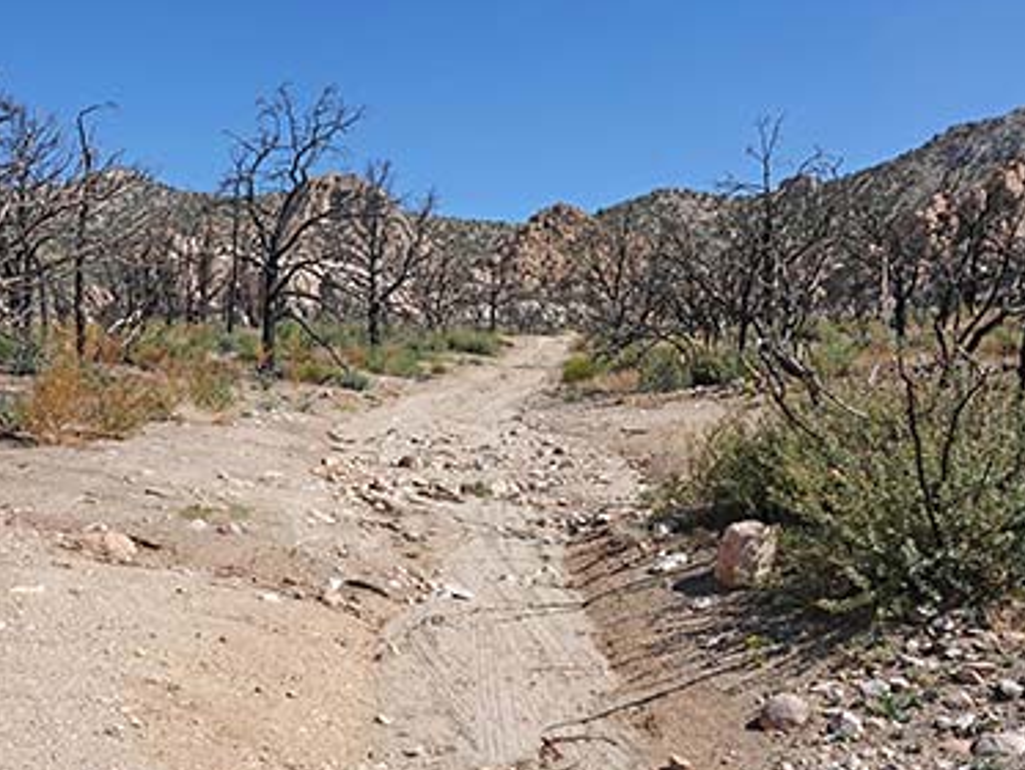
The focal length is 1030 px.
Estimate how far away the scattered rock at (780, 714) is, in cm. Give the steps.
Opposite edges: (757, 713), (810, 713)
Physical size ≈ 24.6 cm
Size in the image = 810 − 757 = 53 px
Depth = focal length × physical size ÷ size in the image = 1030 × 24.6 ÷ 53 = 478.1 cm
